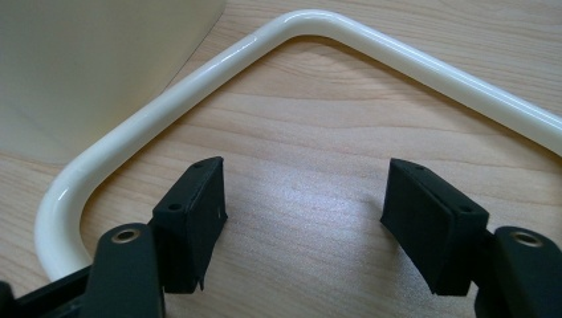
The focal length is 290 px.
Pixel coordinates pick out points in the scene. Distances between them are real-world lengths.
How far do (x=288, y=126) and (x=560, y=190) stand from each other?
11.1cm

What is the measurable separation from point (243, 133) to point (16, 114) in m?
0.076

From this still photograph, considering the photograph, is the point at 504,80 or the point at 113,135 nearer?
the point at 113,135

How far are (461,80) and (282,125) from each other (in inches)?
3.13

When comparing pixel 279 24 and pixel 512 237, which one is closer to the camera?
pixel 512 237

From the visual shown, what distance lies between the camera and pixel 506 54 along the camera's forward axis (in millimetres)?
154

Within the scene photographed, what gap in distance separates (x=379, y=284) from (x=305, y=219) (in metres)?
0.032

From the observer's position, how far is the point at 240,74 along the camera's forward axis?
144 millimetres

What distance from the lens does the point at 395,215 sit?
0.292 ft

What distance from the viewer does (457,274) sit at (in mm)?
68

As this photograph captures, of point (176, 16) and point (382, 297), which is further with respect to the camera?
point (176, 16)

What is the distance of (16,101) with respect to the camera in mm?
87

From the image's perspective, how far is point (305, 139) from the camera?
12.4 cm

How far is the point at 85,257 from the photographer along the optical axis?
0.094 meters

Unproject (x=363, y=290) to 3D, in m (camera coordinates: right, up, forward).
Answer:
(0.027, -0.043, 0.094)

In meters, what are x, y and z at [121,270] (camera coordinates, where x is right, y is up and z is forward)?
(-0.029, -0.020, 0.051)

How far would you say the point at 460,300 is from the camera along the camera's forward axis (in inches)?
3.16
